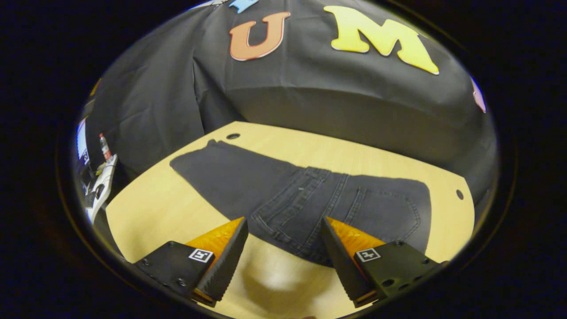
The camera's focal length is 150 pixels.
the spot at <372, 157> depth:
14 inches
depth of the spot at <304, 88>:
15 inches
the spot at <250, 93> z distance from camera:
19 inches
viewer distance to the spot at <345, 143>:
17 inches
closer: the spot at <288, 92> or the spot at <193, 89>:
the spot at <288, 92>
